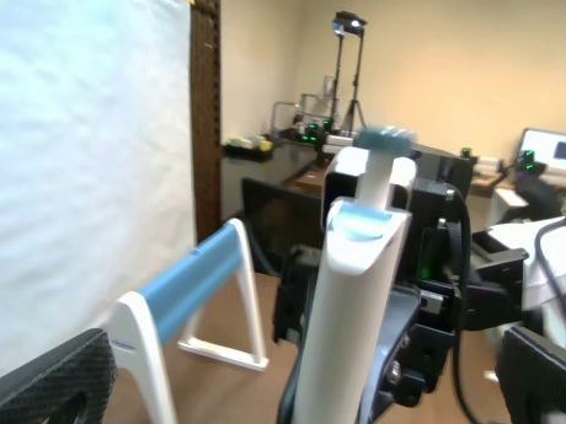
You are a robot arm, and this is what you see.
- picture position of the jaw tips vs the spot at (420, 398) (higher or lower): higher
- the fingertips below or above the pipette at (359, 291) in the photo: below
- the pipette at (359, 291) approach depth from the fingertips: 1 in
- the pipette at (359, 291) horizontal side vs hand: right
